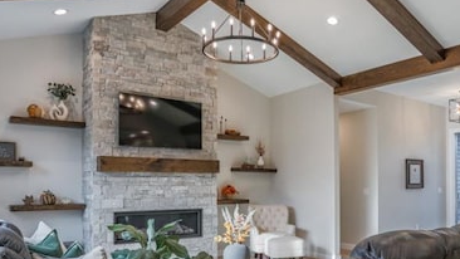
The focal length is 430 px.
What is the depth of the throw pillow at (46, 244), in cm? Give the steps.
Opposite edges: (29, 249), (58, 235)
True span ≈ 24.4 cm
Apparent span = √((58 - 29)² + (249 - 235)²) = 32 px
Distance = focal length × true span / apparent span = 430 × 24.4 / 32 = 327.9 cm
